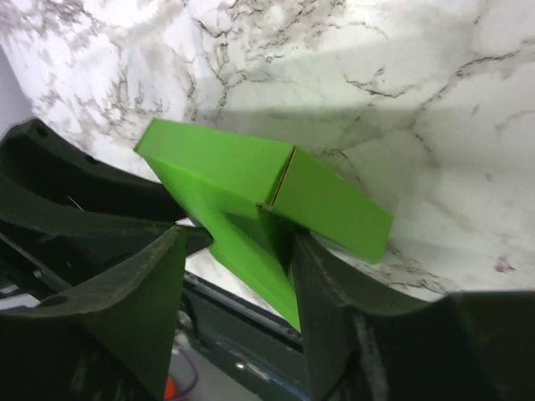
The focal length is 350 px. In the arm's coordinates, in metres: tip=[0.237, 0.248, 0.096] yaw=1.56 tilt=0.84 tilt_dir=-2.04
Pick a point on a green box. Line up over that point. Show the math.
Green box: pixel (242, 184)
Spot straight below the gripper: (249, 228)
Offset right in the image ≈ 0.002 m
Offset up in the image ≈ 0.025 m
Image right, in the arm's axes = (cos(yaw), sin(yaw)) = (cos(1.56), sin(1.56)) = (0.011, 1.000)
Image up, in the arm's axes = (-sin(yaw), cos(yaw)) = (-1.000, 0.011)
Move = offset right × image right + offset up × image up = 0.002 × (0.011, 1.000) + 0.025 × (-1.000, 0.011) = (-0.025, 0.002) m
Goal = tip + move = (0.237, 0.248) + (-0.025, 0.002) = (0.212, 0.250) m
Length of the move = √((-0.025)² + 0.002²) = 0.025 m
Lined up before the move (within 0.02 m)? 0.025 ≥ 0.02, so no
